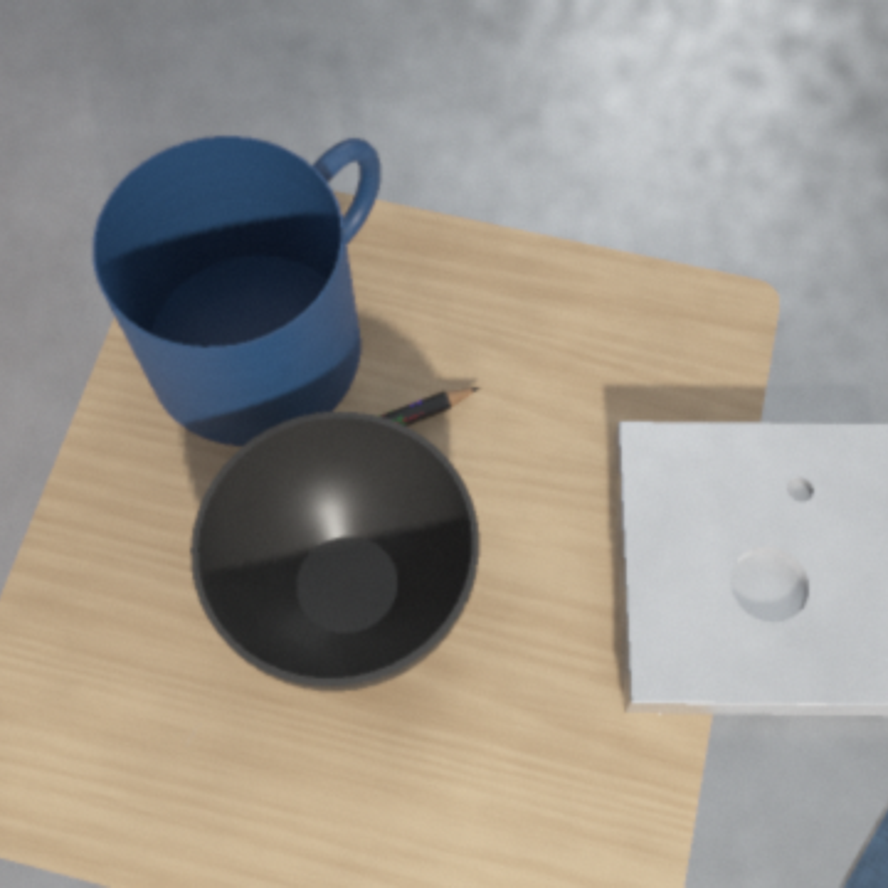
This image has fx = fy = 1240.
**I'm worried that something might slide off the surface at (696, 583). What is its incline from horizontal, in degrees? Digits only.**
0

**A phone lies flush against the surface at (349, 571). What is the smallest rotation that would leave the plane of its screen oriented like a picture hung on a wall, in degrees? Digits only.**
90

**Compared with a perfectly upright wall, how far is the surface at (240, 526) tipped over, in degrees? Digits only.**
30

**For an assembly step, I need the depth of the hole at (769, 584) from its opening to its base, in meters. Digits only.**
0.009

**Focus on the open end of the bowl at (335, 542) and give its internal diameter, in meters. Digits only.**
0.105

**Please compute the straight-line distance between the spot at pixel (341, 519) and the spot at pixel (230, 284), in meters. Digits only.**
0.131

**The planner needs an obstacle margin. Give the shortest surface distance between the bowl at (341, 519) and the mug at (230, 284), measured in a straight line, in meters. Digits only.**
0.018

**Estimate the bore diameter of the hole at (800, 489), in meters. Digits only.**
0.011

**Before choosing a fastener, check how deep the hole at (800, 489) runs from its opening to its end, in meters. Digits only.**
0.006

